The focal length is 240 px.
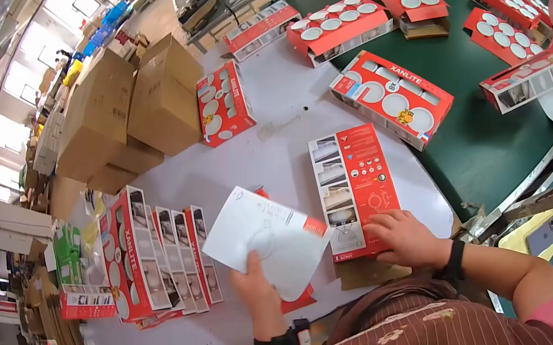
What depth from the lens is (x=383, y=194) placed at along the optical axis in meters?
0.52

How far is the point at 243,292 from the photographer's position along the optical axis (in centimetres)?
37.9

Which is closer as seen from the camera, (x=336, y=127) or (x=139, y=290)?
(x=139, y=290)

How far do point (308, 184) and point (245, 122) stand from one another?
0.996ft

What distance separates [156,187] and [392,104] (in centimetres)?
94.6

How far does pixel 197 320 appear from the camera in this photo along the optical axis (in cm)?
66.8

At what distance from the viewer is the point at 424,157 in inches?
22.10

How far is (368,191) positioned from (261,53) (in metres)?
0.71

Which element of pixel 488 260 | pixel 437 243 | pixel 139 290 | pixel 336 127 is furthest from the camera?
pixel 336 127

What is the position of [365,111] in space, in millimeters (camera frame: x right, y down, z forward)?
(245, -174, 635)

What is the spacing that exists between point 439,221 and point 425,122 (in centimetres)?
25.7

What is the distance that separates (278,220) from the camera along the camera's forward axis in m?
0.43

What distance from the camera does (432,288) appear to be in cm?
31.4

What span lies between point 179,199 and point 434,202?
2.843 ft

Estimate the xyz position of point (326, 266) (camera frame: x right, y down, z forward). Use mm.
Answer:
(124, 237, 574)

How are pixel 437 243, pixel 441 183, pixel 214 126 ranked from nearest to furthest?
1. pixel 437 243
2. pixel 441 183
3. pixel 214 126

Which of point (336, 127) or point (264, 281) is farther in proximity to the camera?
point (336, 127)

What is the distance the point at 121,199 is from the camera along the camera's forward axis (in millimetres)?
529

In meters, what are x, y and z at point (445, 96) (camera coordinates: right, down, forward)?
(0.451, -0.220, 0.522)

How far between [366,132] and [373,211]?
20.3 cm

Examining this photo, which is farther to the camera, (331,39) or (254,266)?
(331,39)

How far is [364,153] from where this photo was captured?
0.57m

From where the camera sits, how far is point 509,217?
0.40 m
